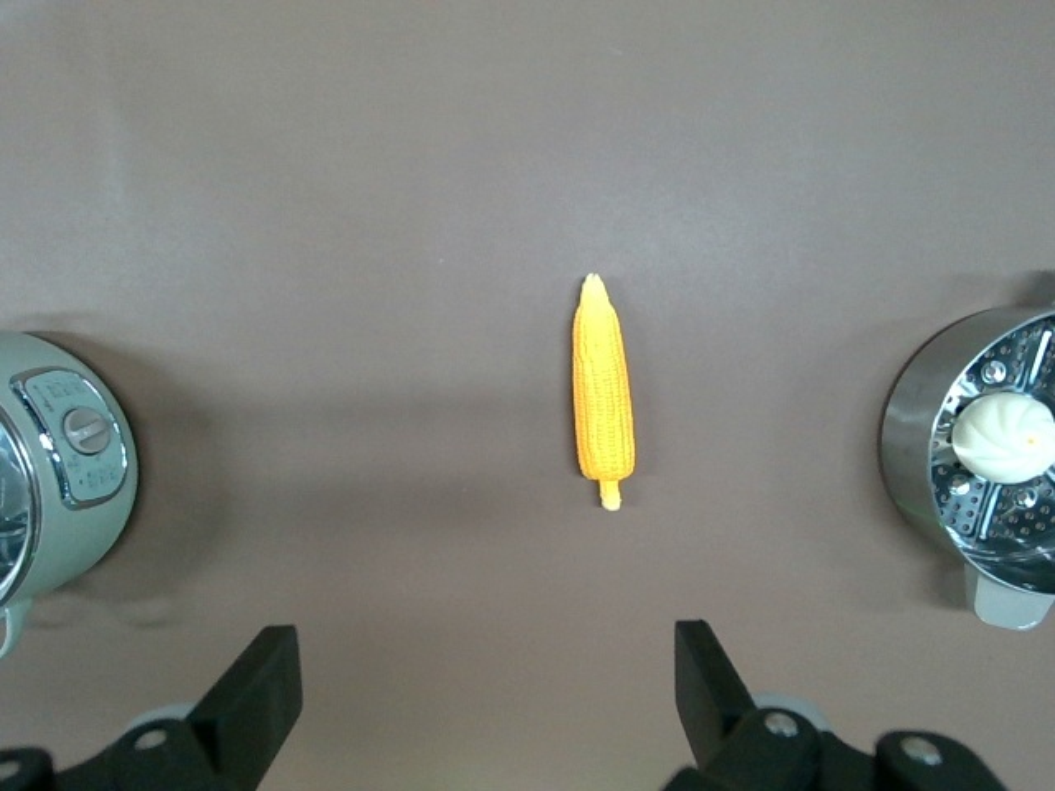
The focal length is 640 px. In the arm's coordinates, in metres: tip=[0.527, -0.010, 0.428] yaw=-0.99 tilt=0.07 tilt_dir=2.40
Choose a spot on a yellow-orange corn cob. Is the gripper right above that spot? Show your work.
Yellow-orange corn cob: at (599, 361)
Going straight down, the gripper lands at: (544, 401)
Offset right in the image ≈ 0.048 m
Offset up in the image ≈ 0.039 m
Image right, in the arm's axes = (cos(yaw), sin(yaw)) = (cos(-0.99), sin(-0.99)) = (0.549, -0.836)
Image up, in the arm's axes = (-sin(yaw), cos(yaw)) = (0.836, 0.549)
Move = offset right × image right + offset up × image up = 0.048 × (0.549, -0.836) + 0.039 × (0.836, 0.549) = (0.059, -0.019) m
Target = tip + move = (0.527, -0.010) + (0.059, -0.019) = (0.586, -0.029) m
Length of the move = √(0.059² + (-0.019)²) = 0.062 m
Lined up (within 0.02 m)? 0.062 ≥ 0.02, so no
